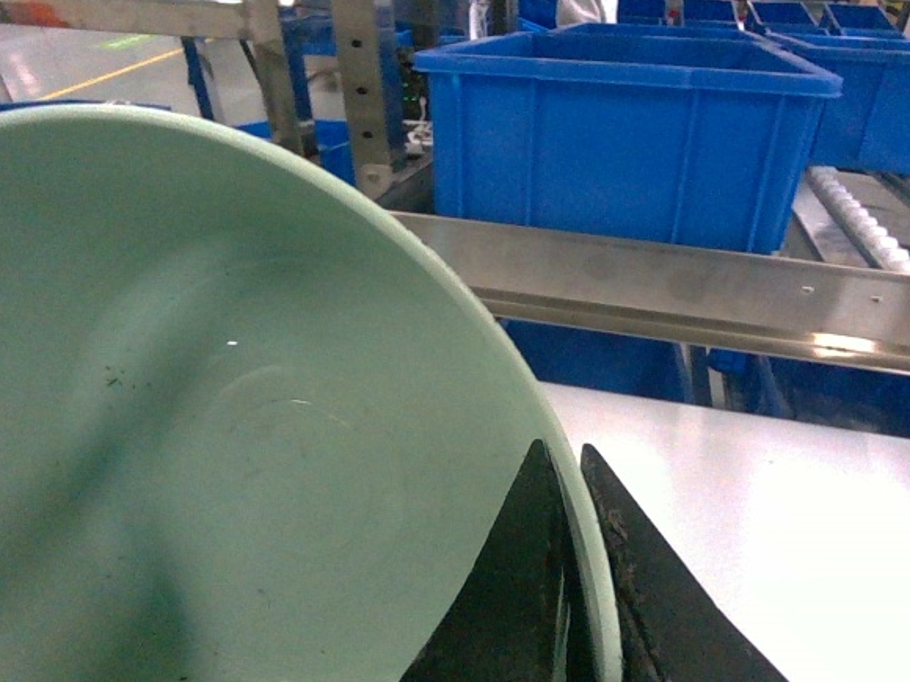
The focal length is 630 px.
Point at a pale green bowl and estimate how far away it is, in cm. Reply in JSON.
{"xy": [229, 417], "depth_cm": 11.7}
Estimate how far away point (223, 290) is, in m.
0.11
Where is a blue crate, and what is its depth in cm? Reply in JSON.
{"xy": [620, 124], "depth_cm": 55.3}
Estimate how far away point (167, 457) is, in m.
0.12
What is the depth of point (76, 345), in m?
0.11
